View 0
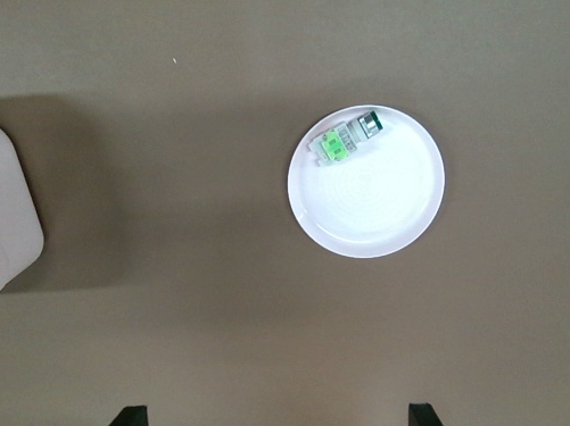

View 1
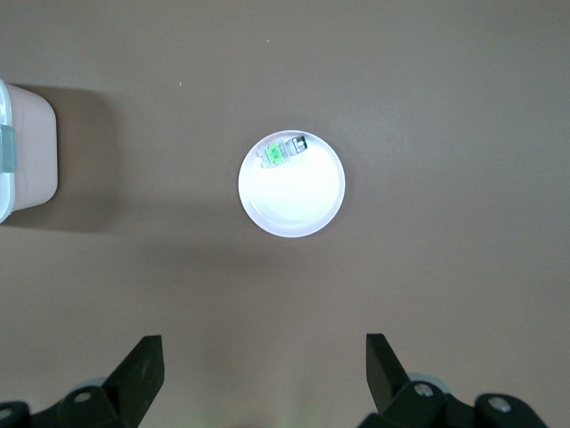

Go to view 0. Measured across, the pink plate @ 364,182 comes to 18 centimetres.
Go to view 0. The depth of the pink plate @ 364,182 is 54 centimetres.
